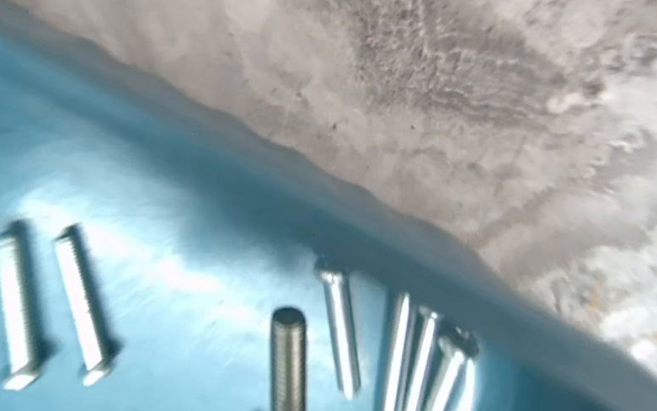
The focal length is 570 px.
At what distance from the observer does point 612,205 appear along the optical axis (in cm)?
13.8

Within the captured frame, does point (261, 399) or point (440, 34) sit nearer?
point (440, 34)

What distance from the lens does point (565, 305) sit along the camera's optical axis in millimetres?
146

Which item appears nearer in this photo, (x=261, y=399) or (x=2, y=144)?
(x=2, y=144)

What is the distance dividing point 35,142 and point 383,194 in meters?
0.080

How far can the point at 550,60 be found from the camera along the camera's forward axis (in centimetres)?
12.6

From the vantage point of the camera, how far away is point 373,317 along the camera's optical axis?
0.460 ft

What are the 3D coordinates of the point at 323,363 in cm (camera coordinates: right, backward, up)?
(-0.2, -14.3, -3.5)

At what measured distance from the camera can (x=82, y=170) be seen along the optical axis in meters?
0.125

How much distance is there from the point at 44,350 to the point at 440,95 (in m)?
0.110

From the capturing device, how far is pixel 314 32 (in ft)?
0.397

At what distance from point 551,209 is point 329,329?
5.9cm

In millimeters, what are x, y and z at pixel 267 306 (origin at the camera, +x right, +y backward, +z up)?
(-15, -139, -22)

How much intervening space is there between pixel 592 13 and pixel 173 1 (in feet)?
0.300

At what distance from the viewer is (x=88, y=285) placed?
0.134 metres

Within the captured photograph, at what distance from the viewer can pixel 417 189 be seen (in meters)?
0.134

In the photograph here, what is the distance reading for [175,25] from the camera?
0.390 ft

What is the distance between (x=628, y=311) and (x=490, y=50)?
7.1 cm

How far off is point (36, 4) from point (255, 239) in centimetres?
6.8

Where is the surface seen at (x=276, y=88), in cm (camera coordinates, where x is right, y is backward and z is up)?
(-1.2, -12.5, 2.5)
